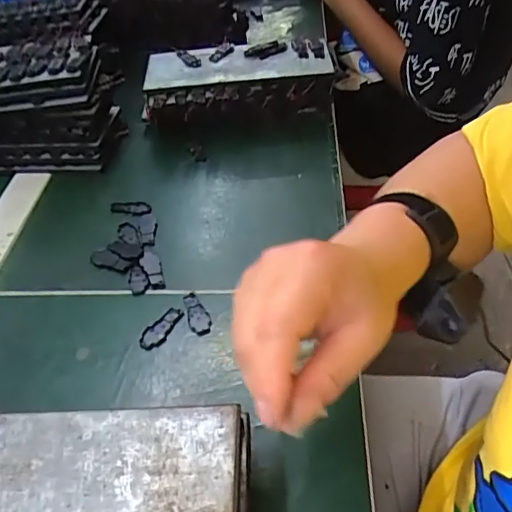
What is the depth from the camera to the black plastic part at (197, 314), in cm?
38.9
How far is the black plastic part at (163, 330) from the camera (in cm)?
38.2
